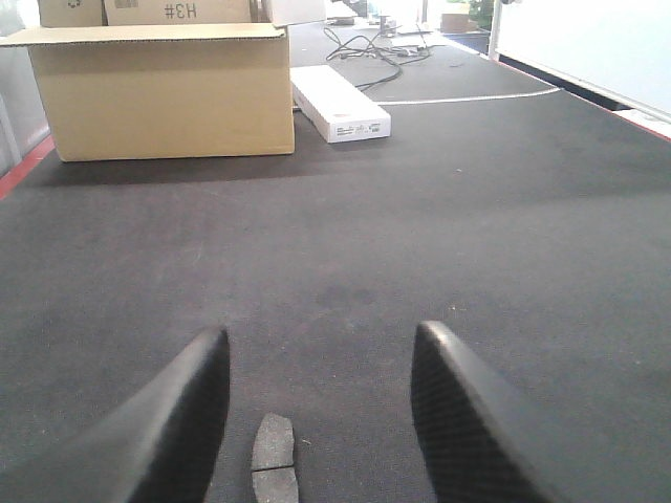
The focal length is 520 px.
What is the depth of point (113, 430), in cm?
8.0
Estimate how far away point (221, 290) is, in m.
0.618
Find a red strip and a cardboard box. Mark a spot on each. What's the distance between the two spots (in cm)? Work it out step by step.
Red strip: pixel (19, 172), depth ≈ 98.2 cm
Cardboard box: pixel (192, 89), depth ≈ 94.3 cm
Difference in the image plane ≈ 36.5 cm
Depth difference = 98.2 - 94.3 = 3.9 cm
Straight-line distance = √(difference in the image plane² + depth difference²) = √(36.5² + 3.9²) = 36.7 cm
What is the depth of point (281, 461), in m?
0.395
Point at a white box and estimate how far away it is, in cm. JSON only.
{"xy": [343, 114], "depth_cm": 109.8}
